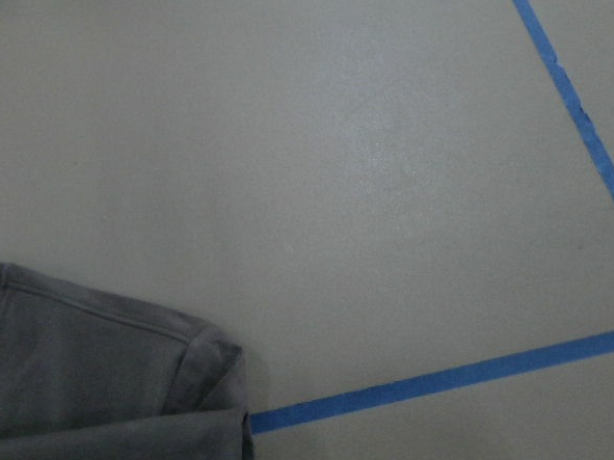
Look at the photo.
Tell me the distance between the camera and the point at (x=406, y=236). 28.4 centimetres
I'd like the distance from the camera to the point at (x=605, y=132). 29.6 centimetres
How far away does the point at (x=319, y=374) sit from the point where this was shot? 26.0 centimetres
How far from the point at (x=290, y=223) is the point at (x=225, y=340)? 7.8 centimetres
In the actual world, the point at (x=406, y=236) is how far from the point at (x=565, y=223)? 9.0 centimetres
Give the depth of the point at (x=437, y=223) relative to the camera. 28.5 centimetres
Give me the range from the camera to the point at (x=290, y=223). 29.4 centimetres
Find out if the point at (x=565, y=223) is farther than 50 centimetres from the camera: no
